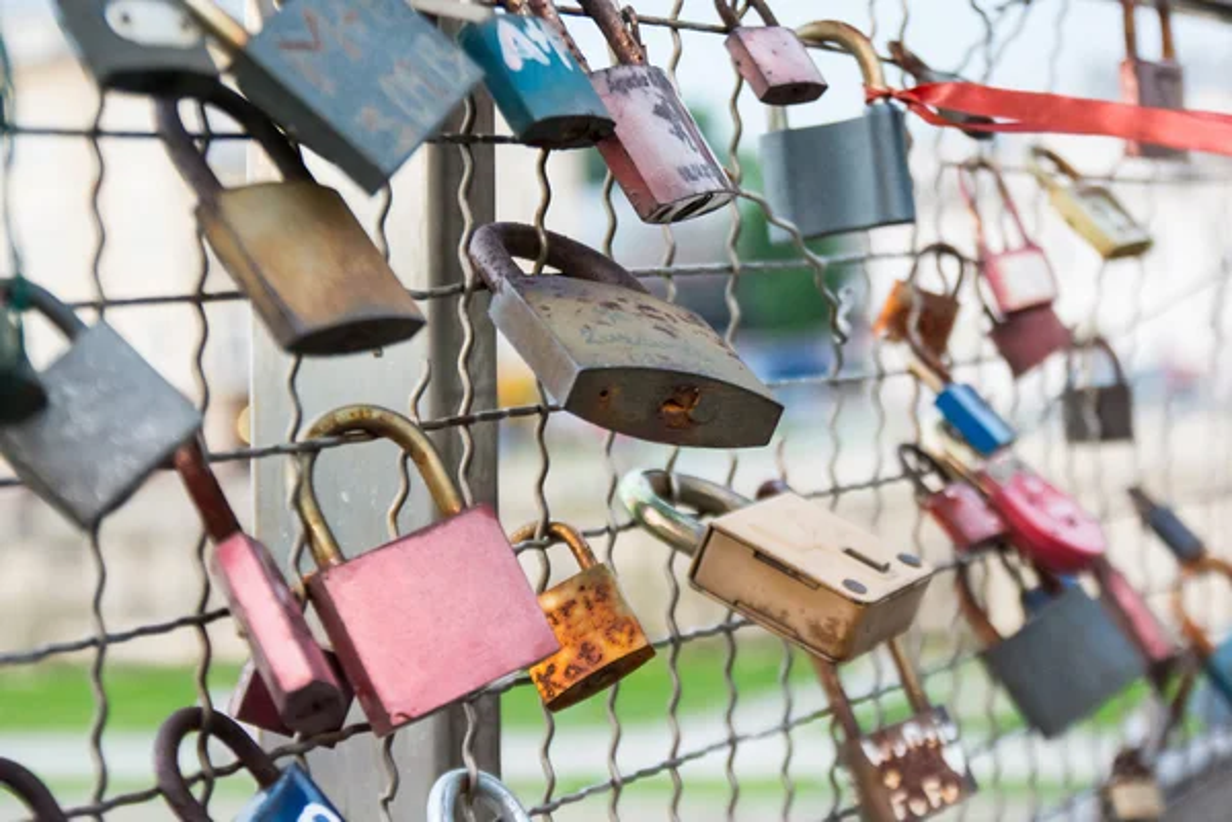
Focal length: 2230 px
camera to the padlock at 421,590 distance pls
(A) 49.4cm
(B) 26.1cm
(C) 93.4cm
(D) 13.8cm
A
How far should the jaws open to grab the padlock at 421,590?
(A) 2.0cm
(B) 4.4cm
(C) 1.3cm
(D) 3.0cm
B
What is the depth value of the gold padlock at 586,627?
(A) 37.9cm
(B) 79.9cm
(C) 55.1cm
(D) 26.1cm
C
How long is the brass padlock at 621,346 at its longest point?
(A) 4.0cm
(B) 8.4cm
B
